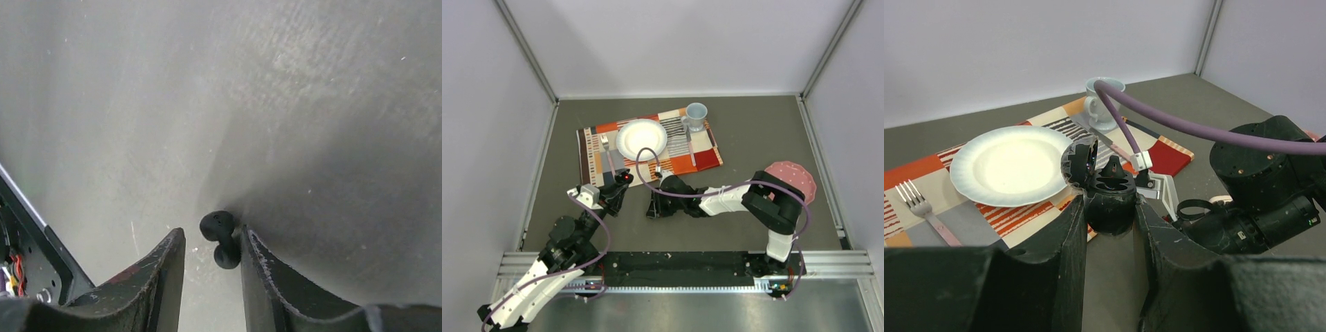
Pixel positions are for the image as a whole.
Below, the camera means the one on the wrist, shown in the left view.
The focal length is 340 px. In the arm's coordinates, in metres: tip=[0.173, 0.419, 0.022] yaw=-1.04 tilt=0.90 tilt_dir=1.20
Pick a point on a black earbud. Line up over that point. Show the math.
Black earbud: at (220, 240)
Going straight down, the gripper lands at: (213, 235)
Error right in the image ≈ 0.002 m
Error up in the image ≈ -0.002 m
Image right, in the arm's axes = (cos(yaw), sin(yaw)) = (cos(-1.04), sin(-1.04)) = (0.506, -0.862)
Image up, in the arm's axes = (-sin(yaw), cos(yaw)) = (0.862, 0.506)
Move = error right × image right + error up × image up = 0.002 × (0.506, -0.862) + (-0.002) × (0.862, 0.506) = (-0.001, -0.003) m
New position = tip + move = (0.173, 0.419) + (-0.001, -0.003) = (0.172, 0.416) m
Length of the move = √((-0.001)² + (-0.003)²) = 0.003 m
Lined up before moving (within 0.02 m)? 0.003 < 0.02, so yes
